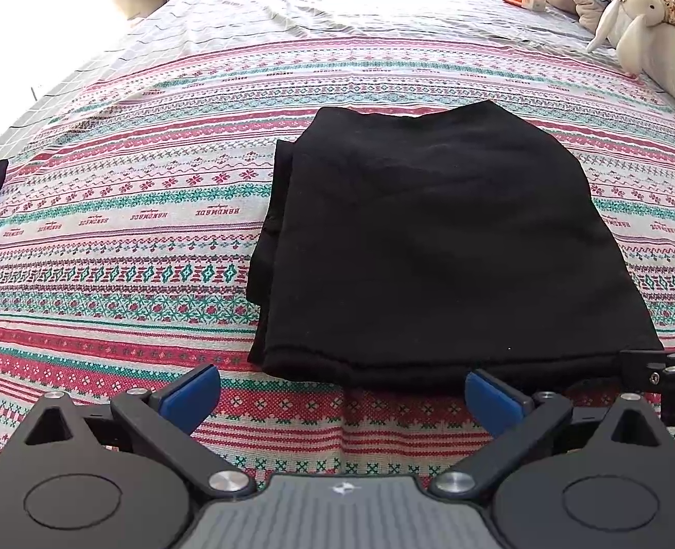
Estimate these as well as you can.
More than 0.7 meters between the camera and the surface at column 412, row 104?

no

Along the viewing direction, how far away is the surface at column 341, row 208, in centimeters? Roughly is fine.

23

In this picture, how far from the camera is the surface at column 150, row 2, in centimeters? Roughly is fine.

176

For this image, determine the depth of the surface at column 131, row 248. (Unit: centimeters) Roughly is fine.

29

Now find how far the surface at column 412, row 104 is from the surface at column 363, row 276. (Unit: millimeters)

296

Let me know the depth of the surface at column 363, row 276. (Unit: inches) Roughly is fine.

8

